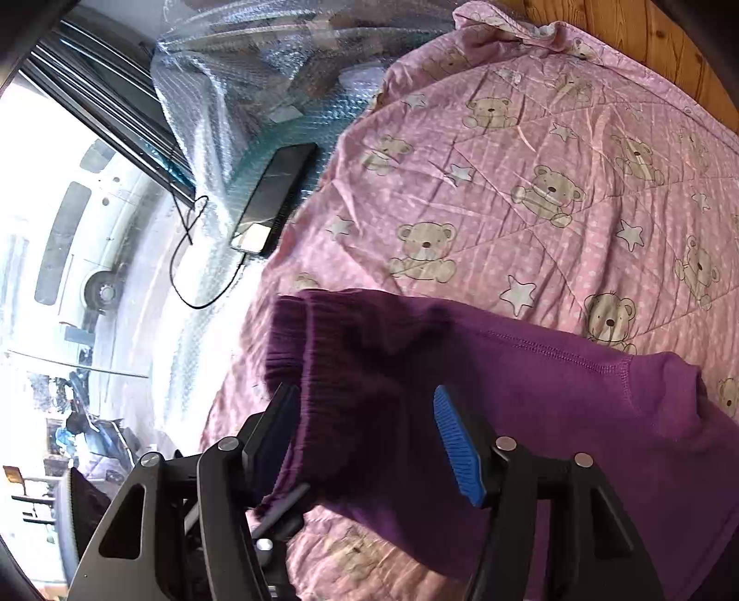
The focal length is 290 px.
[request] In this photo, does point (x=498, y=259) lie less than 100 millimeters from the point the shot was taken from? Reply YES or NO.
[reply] NO
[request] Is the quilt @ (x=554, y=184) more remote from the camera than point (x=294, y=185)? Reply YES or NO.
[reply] NO
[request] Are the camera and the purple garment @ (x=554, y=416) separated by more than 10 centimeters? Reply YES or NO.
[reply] YES
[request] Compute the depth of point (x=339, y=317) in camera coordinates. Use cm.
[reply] I'd say 16.3 centimeters.
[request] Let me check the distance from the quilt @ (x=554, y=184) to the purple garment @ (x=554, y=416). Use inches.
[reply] roughly 7.3 inches
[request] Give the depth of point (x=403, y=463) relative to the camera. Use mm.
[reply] Roughly 172 millimeters.
